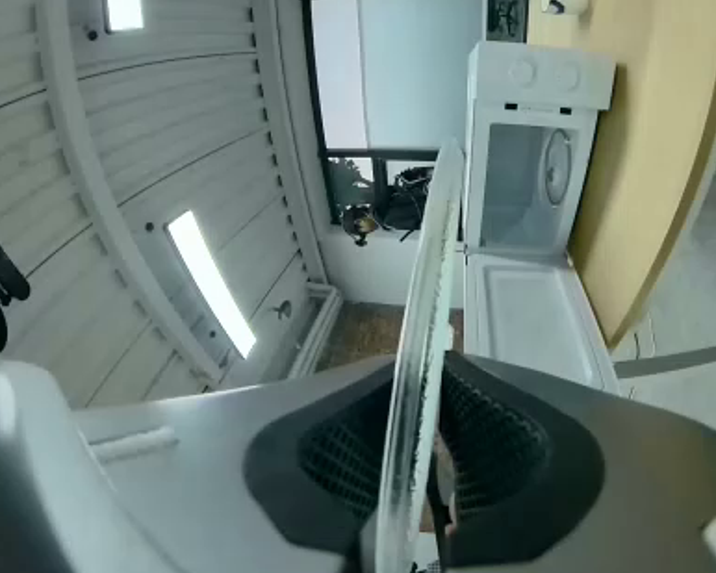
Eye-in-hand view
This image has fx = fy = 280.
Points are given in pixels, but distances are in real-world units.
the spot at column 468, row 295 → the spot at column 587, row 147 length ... 37.0 cm
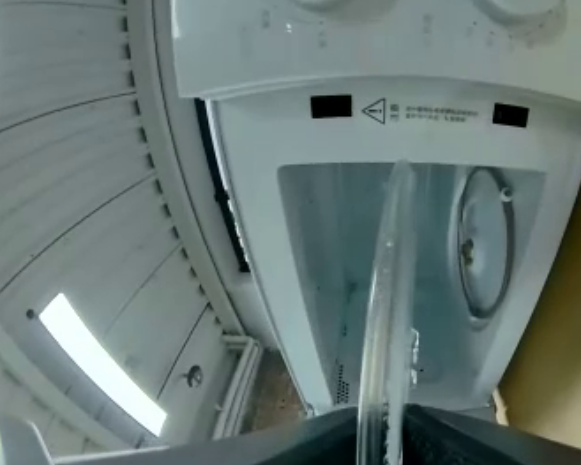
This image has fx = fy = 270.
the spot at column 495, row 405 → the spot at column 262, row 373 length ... 335.9 cm
